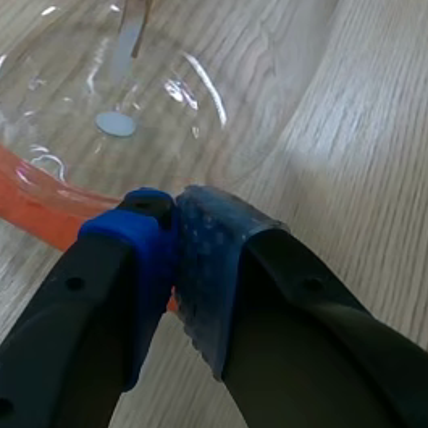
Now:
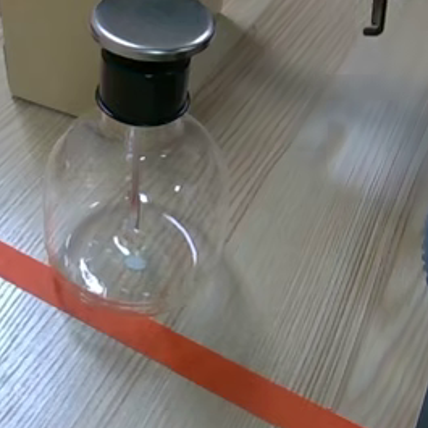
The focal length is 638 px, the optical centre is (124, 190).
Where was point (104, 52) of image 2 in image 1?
out of view
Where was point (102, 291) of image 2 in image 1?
[58, 171]
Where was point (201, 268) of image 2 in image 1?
[230, 139]
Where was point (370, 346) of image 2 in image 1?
out of view
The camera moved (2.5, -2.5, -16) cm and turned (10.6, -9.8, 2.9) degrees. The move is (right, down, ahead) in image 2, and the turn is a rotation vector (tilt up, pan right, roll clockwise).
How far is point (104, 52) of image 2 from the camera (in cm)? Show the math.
Same point in image 1: out of view, so can't triangulate
Depth by eye ≈ 25.2 cm
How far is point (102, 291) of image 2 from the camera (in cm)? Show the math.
Same point in image 1: (58, 171)
Lens distortion: small
Without the rotation = (58, 171) rotated by (-10.6, 9.8, -2.9) degrees = (170, 291)
Shift in x = 170 − 102 = 68 px
Pixels from centre = 170 − 124 = 46 px
Depth = (focal length × move right − pixels from centre × move ahead) ÷ shift = (638 × 2.5 − 46 × (-16)) ÷ 68 = (1595 − (-736)) ÷ 68 = 2331 ÷ 68 = 34.3 cm
